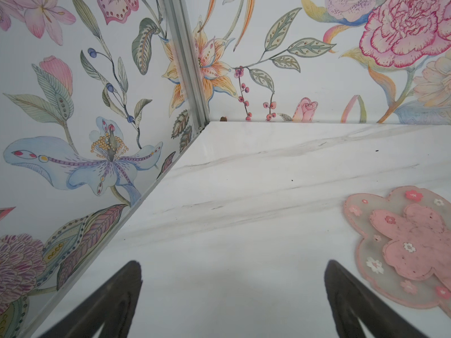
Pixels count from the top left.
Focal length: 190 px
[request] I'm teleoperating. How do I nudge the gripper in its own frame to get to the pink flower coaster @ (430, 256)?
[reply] The gripper should go 0.194 m right, 0.070 m down and 0.064 m forward.
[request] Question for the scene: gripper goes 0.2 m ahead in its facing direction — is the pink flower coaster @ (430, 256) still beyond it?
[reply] No
